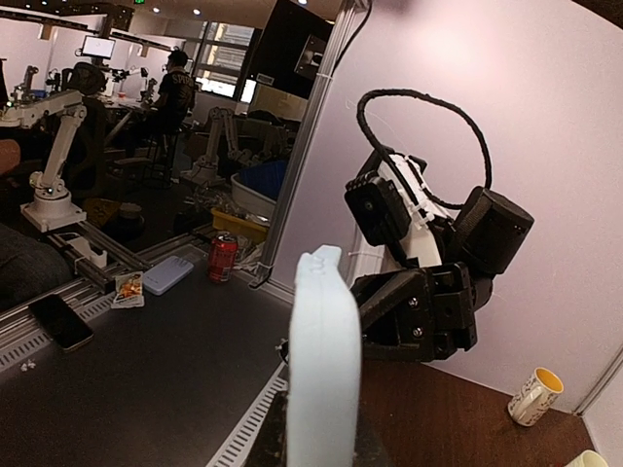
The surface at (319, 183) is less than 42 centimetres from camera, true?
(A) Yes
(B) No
B
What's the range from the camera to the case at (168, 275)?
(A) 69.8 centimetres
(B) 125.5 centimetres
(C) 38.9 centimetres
A
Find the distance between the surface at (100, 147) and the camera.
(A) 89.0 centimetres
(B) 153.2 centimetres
B
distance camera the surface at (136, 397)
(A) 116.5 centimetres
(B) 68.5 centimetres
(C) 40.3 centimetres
C
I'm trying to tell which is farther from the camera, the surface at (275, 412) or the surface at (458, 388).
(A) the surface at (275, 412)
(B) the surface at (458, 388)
B
